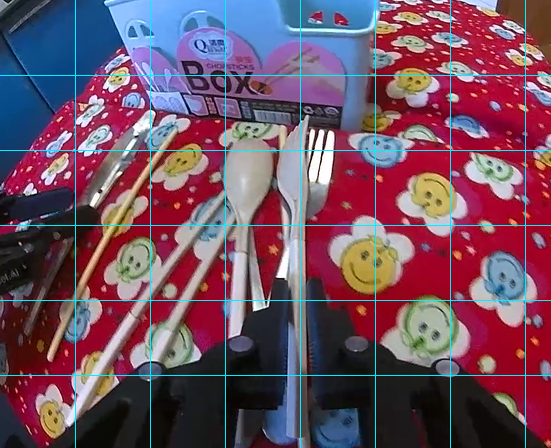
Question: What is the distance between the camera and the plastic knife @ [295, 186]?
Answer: 0.144 metres

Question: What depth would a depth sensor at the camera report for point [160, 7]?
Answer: 0.138 metres

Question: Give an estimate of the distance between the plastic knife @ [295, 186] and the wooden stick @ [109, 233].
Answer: 0.126 metres

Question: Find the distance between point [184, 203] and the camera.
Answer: 0.176 metres

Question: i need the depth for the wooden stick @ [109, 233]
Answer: 0.175 metres

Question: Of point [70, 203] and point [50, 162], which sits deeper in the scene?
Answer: point [50, 162]

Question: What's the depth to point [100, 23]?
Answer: 0.461 metres

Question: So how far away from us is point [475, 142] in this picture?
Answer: 0.168 metres

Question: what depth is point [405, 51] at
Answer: 0.215 metres

